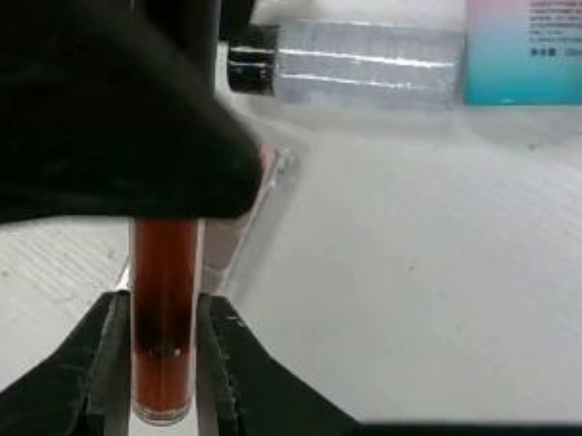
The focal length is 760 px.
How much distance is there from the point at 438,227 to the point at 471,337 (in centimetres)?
4.8

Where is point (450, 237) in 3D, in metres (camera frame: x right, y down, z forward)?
(0.065, 0.008, 0.330)

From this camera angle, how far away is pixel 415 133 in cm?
32.8

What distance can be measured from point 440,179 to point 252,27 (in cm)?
10.0

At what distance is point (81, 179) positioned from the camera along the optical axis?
97 millimetres

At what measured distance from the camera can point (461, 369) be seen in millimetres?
334

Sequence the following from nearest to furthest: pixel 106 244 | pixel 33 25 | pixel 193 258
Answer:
pixel 33 25, pixel 193 258, pixel 106 244

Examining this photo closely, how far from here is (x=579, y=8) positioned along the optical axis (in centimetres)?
27.7

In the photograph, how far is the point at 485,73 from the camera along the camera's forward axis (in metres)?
0.285

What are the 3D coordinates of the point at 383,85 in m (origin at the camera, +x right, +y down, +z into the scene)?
(0.034, -0.051, 0.298)

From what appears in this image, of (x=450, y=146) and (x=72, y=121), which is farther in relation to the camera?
(x=450, y=146)

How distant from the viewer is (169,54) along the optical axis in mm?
91

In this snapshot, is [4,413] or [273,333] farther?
[273,333]

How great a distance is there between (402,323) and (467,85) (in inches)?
4.14

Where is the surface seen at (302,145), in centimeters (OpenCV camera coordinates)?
(0.4, -3.2, 33.6)

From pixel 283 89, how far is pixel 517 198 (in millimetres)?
105

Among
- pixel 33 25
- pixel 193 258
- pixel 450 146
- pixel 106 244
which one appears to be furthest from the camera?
pixel 106 244

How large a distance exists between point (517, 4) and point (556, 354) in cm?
14.2

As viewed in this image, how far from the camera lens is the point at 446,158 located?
0.327 metres

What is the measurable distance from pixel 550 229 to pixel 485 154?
0.039 meters

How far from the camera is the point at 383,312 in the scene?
33.8 cm

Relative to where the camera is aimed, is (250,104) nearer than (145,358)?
No

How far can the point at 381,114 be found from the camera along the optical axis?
0.329m
